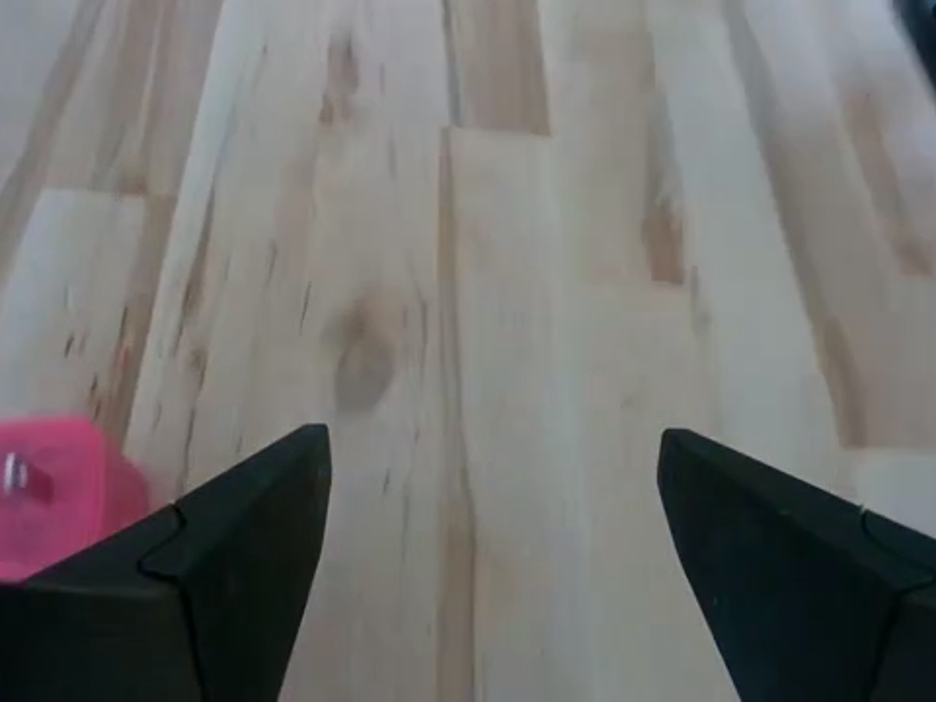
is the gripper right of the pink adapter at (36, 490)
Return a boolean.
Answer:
true
